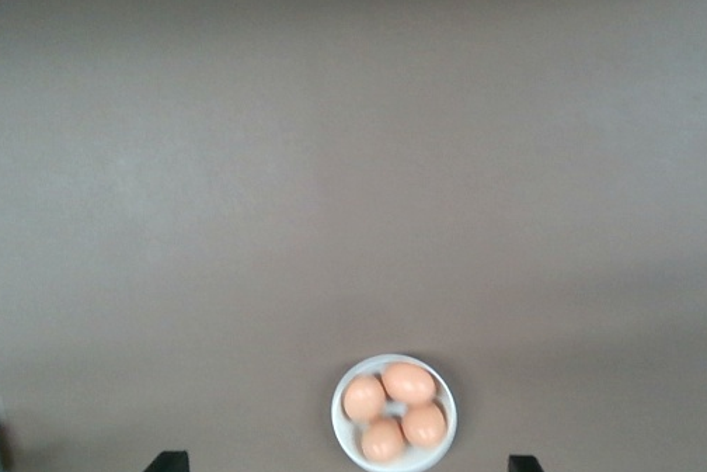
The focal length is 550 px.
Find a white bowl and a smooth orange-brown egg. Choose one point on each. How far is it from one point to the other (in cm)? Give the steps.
White bowl: at (415, 460), depth ≈ 53.0 cm
Smooth orange-brown egg: at (424, 427), depth ≈ 51.8 cm
Offset in the image plane ≈ 3.6 cm
Depth offset = 53.0 - 51.8 = 1.2 cm
Straight-line distance = √(offset in the image plane² + depth offset²) = √(3.6² + 1.2²) = 3.8 cm
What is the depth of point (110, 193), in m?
0.550
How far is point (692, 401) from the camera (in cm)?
55.8
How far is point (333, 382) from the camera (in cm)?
56.7
